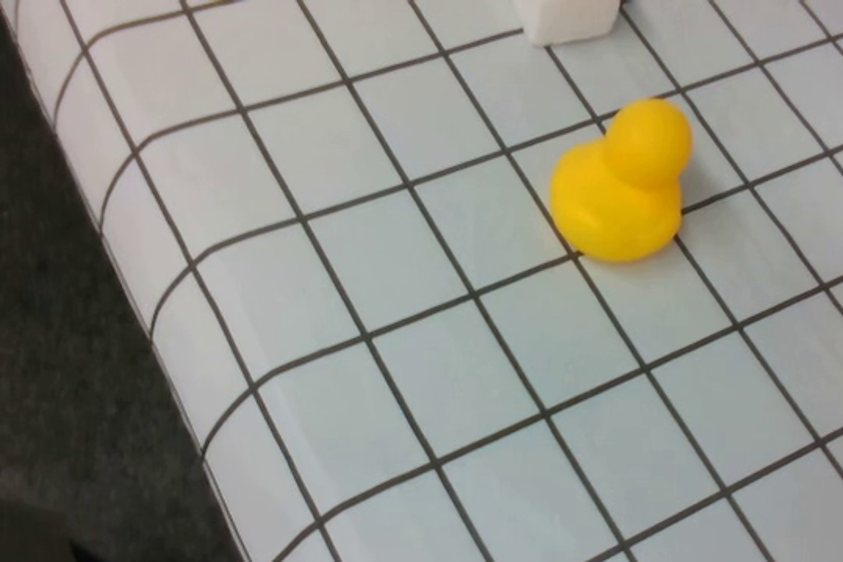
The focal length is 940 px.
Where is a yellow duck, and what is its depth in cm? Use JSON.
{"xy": [626, 185], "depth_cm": 38.0}
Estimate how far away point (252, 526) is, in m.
0.35
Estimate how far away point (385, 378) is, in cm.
36.2
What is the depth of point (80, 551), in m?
1.11
